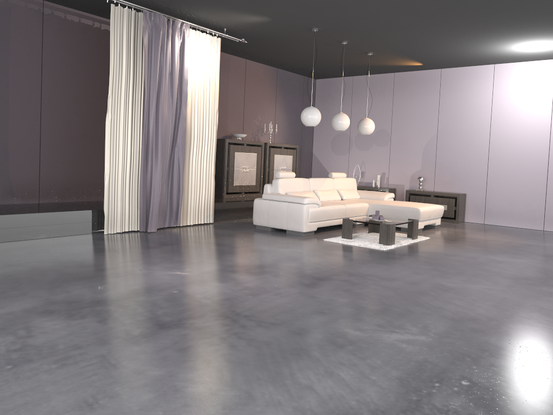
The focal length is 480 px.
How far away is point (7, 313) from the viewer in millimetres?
2960

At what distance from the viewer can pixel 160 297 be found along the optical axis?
3.43 meters

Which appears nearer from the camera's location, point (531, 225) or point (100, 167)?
point (100, 167)

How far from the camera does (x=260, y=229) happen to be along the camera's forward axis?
6999mm

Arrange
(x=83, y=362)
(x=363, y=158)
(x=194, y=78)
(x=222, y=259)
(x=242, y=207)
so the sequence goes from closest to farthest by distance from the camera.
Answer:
(x=83, y=362) < (x=222, y=259) < (x=194, y=78) < (x=242, y=207) < (x=363, y=158)

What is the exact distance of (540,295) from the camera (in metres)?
3.96

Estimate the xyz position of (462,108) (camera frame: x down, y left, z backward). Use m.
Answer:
(-1.46, -3.61, -9.29)

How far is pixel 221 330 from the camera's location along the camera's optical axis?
283 centimetres

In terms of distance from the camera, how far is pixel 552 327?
10.3 ft

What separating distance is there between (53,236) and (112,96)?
1828 mm

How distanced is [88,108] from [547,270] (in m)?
6.22

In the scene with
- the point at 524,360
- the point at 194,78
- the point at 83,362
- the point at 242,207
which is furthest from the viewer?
the point at 242,207

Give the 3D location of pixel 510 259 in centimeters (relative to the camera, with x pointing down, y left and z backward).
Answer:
(88, -271, -553)

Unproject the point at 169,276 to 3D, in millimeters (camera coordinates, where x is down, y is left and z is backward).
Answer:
(783, 903, -4050)

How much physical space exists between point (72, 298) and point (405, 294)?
2.50 metres

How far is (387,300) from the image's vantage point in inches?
143

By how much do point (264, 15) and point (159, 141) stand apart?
7.36ft

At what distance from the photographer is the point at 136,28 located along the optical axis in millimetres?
6152

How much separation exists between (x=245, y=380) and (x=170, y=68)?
5.09m

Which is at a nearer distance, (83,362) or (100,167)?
(83,362)

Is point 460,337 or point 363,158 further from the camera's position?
point 363,158

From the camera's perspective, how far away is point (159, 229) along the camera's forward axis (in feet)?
21.5

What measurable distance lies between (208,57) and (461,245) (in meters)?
4.48
